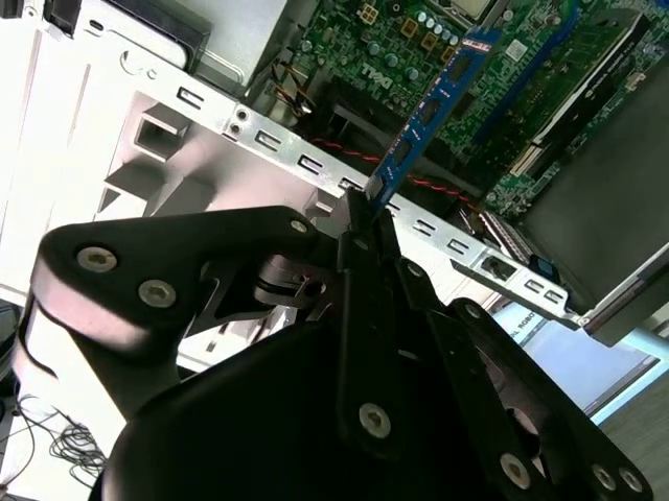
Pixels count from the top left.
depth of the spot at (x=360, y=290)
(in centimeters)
9.7 cm

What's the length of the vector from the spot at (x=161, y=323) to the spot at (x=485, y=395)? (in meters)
0.064 m

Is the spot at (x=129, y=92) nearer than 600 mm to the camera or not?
yep

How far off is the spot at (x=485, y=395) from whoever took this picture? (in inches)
3.3 in

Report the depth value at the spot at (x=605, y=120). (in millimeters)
336 mm

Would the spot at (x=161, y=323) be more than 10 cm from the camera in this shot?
nope

